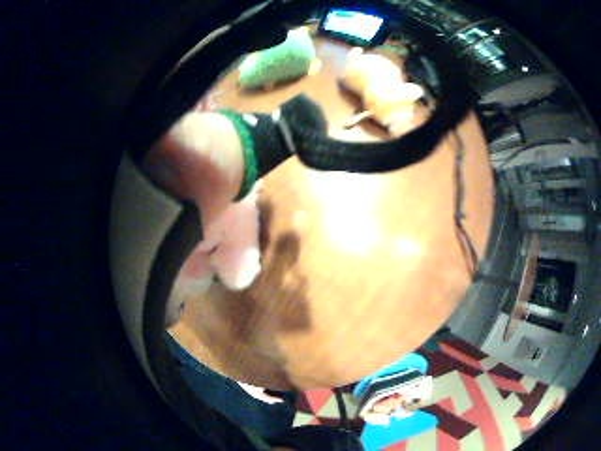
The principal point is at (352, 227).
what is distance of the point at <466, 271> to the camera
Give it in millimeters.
Depth: 196 millimeters.
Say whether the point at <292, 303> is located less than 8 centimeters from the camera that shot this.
No
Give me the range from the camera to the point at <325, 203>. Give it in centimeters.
It's about 14.5 centimeters away.
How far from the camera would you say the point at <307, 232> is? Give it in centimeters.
About 14.0 centimeters.
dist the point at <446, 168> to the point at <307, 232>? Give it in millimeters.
Somewhere around 208 millimeters.
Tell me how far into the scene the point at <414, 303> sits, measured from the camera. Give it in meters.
Roughly 0.171 meters.
